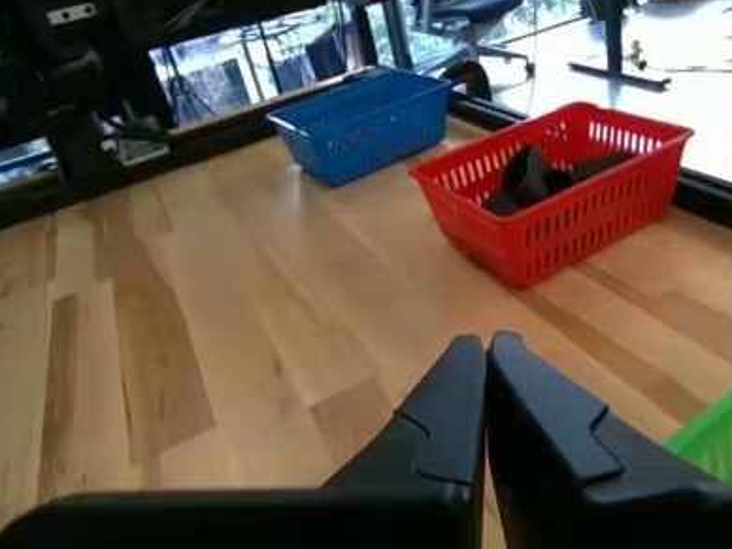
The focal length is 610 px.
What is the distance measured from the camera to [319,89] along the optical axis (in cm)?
81.4

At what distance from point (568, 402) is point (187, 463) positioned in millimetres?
272

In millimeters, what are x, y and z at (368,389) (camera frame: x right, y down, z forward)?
(3, 59, 322)

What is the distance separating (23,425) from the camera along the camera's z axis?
0.371 meters

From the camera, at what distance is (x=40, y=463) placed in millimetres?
338

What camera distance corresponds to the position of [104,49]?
0.549 meters

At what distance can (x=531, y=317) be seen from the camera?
1.103 ft

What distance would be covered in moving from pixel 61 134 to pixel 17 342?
11.32 inches

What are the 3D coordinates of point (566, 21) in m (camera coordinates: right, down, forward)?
(1.390, -1.750, 4.050)

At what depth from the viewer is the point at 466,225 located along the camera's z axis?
0.374m

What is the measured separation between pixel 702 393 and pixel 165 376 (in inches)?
11.52

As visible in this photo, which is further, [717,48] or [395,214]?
[717,48]

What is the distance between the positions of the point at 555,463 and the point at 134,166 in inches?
27.86

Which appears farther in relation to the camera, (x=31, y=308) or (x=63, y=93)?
(x=63, y=93)

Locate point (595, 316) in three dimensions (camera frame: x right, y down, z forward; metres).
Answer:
(0.125, 0.023, 0.324)

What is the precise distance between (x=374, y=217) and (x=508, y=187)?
127 millimetres

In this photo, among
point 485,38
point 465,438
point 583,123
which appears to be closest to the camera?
point 465,438

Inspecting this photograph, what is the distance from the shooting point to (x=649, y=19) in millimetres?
3922

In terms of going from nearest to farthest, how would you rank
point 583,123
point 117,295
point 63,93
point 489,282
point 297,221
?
point 489,282 < point 583,123 < point 117,295 < point 297,221 < point 63,93

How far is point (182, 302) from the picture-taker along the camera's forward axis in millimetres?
449

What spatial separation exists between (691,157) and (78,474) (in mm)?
2439

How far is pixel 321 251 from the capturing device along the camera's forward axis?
462mm

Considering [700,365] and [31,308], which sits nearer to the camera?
[700,365]
